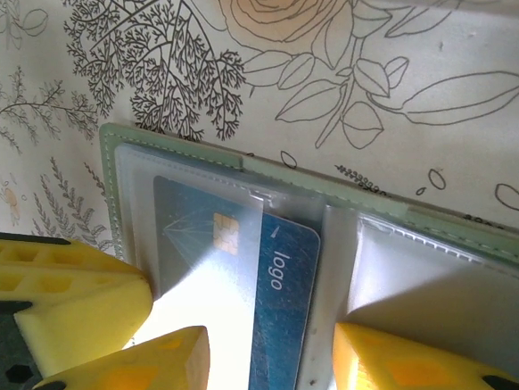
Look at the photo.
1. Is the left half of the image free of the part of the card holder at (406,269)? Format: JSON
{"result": "yes"}
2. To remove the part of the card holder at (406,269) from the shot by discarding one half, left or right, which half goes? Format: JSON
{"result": "right"}
